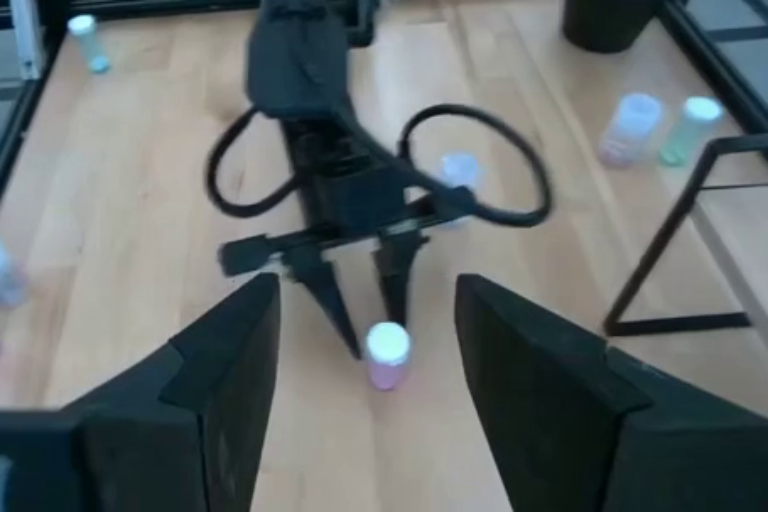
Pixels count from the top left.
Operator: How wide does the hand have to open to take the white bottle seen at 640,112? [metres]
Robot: 0.035 metres
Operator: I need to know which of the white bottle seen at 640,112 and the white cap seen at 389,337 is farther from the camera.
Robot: The white bottle
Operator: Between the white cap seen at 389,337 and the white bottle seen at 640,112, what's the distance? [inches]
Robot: 11.9 inches
